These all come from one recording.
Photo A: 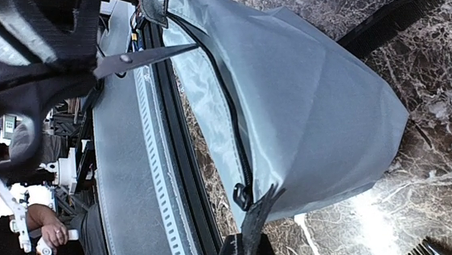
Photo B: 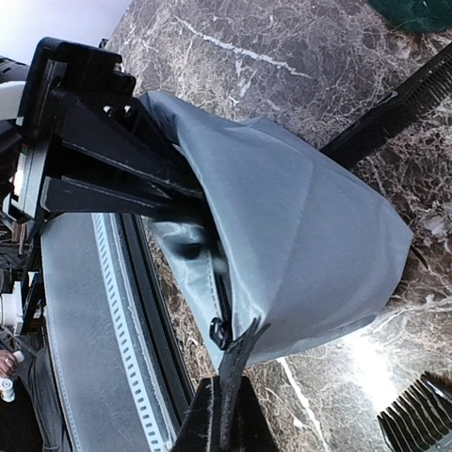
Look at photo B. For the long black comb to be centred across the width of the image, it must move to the left.
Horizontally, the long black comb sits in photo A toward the right.
